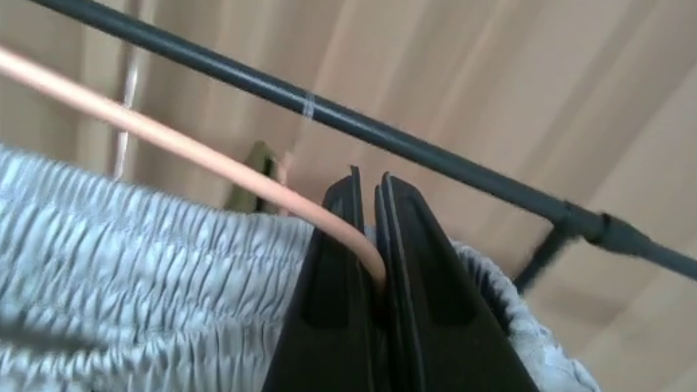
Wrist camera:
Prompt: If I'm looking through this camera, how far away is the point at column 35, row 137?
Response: 70 centimeters

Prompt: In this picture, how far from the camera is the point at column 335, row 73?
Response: 62 centimeters

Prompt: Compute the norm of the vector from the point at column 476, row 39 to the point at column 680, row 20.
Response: 26 centimeters

